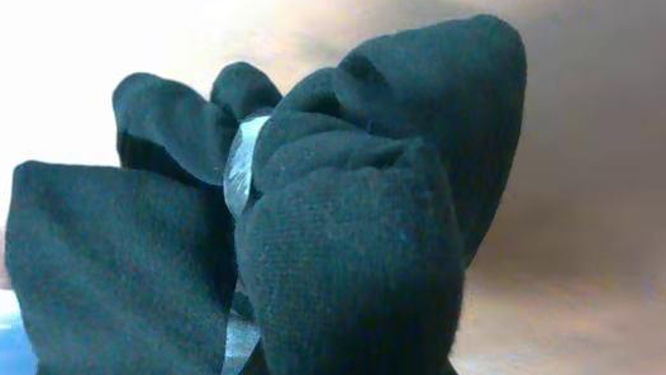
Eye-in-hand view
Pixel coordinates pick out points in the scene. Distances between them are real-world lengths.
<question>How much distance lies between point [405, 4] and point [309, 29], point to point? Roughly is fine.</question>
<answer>8 cm</answer>
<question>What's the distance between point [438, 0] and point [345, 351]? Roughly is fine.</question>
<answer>23 cm</answer>
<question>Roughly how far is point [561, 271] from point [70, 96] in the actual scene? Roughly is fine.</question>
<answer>51 cm</answer>
